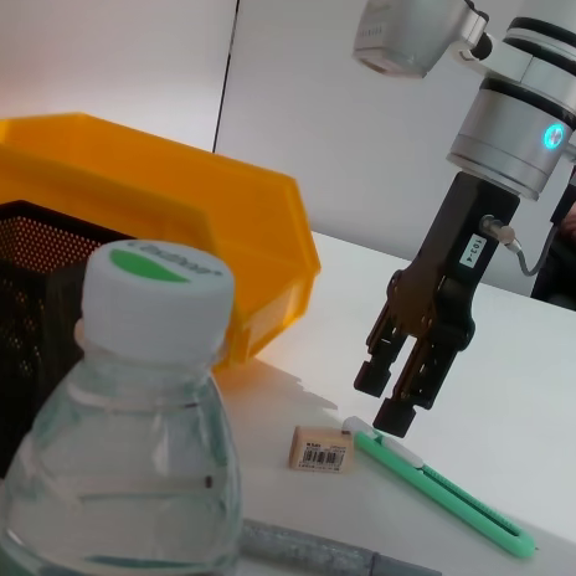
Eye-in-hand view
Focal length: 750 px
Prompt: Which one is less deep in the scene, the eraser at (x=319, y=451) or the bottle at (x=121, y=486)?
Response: the bottle

